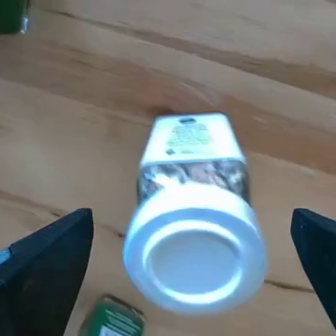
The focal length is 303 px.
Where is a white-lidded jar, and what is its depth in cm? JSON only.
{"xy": [189, 215], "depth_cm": 9.0}
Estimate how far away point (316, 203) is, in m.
0.205
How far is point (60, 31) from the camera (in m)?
0.168
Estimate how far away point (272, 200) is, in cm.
20.6
